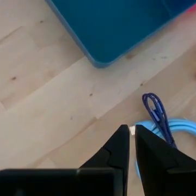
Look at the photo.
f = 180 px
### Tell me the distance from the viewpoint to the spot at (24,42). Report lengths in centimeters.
28.2

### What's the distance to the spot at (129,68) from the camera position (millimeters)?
289

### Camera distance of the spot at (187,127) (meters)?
0.269

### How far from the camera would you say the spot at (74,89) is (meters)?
0.281

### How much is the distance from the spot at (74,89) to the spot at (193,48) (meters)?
0.220

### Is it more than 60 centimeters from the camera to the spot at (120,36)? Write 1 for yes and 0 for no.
0

